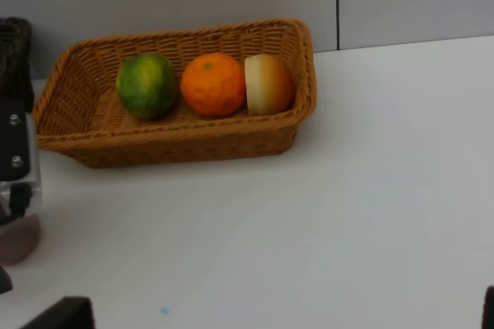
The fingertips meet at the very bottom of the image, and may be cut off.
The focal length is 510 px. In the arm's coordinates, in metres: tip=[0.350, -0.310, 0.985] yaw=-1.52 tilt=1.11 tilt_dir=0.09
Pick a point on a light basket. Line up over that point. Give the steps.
Light basket: at (301, 57)
Where the gripper would land: below the picture
Offset right in the picture ≈ 0.013 m
Offset up in the picture ≈ 0.371 m
Picture right, in the arm's axes = (cos(yaw), sin(yaw)) = (cos(-1.52), sin(-1.52)) = (0.051, -0.999)
Picture up, in the arm's axes = (-sin(yaw), cos(yaw)) = (0.999, 0.051)
Move = offset right × picture right + offset up × picture up = 0.013 × (0.051, -0.999) + 0.371 × (0.999, 0.051) = (0.371, 0.006) m
Goal = tip + move = (0.350, -0.310) + (0.371, 0.006) = (0.721, -0.304) m
Length of the move = √(0.371² + 0.006²) = 0.371 m
Lined up before moving (within 0.02 m)? 0.371 ≥ 0.02, so no
